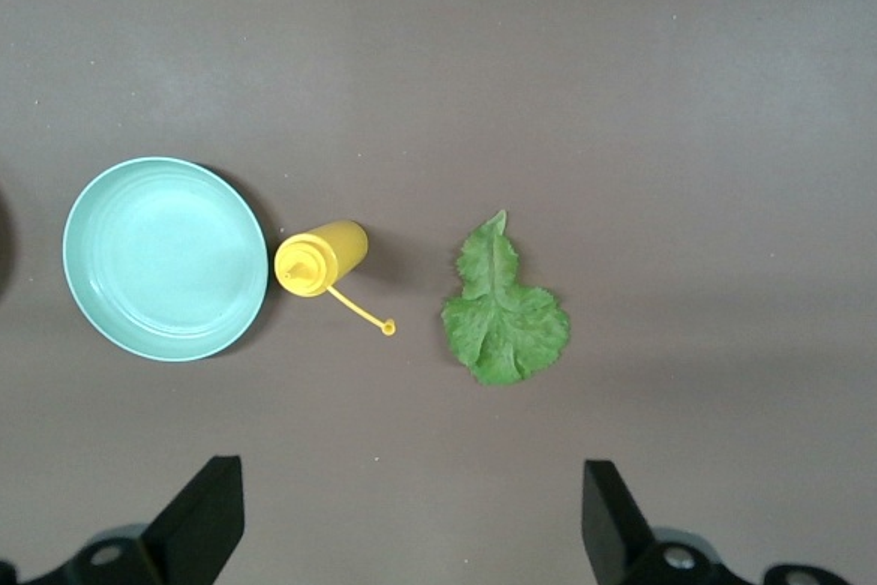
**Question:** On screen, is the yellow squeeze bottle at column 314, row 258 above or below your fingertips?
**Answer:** Above.

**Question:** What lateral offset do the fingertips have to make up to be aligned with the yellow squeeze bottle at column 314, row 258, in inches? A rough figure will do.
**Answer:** Left by 4 inches.

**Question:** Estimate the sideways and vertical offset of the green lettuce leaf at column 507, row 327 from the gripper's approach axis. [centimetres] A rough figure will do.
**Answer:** Right by 6 centimetres and down by 5 centimetres.

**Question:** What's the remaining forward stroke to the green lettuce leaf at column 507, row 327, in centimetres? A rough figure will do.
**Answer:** 40 centimetres.

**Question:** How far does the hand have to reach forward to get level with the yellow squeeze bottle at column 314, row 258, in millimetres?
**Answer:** 260 millimetres.

